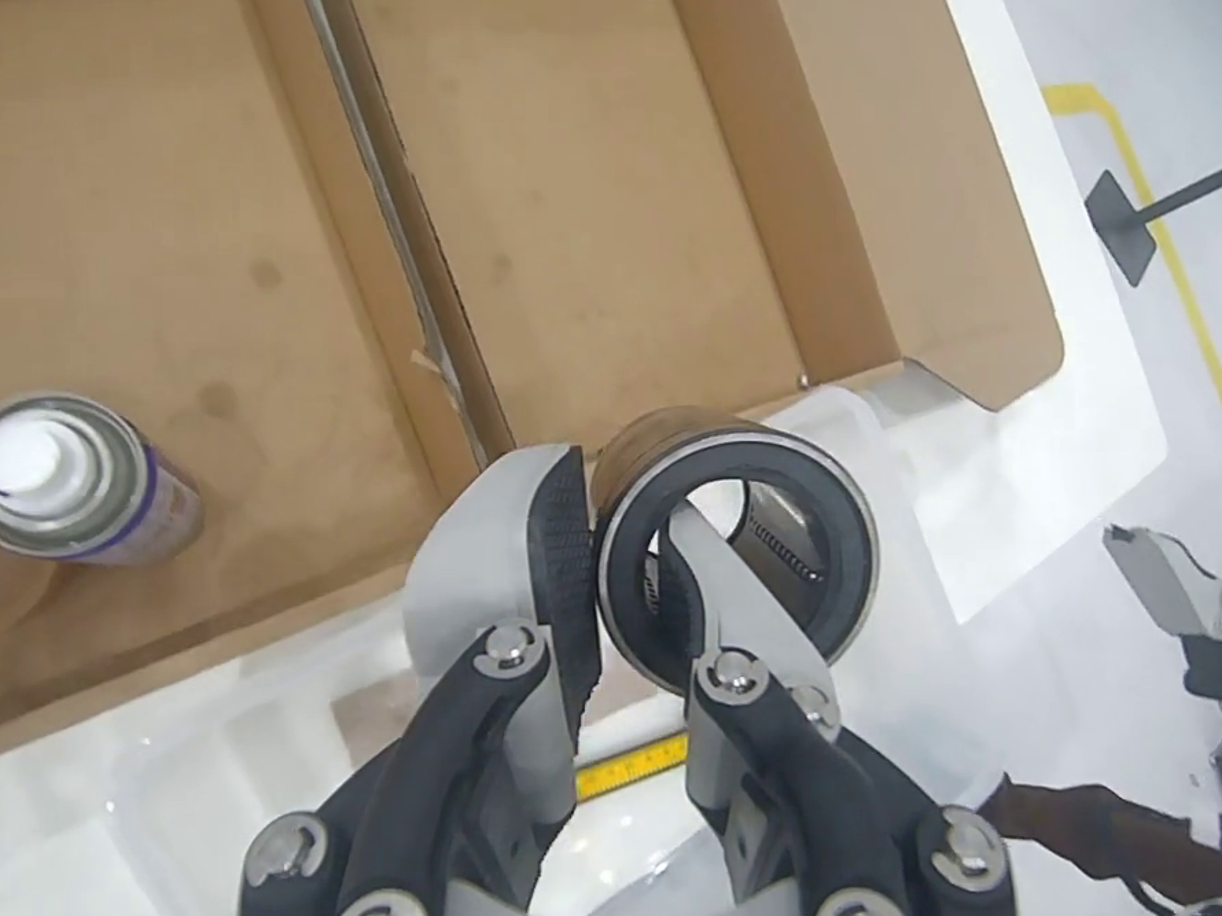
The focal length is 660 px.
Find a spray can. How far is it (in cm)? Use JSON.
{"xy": [59, 475], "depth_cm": 15.2}
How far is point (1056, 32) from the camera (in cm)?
191.5
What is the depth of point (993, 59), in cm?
51.7
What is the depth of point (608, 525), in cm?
12.5
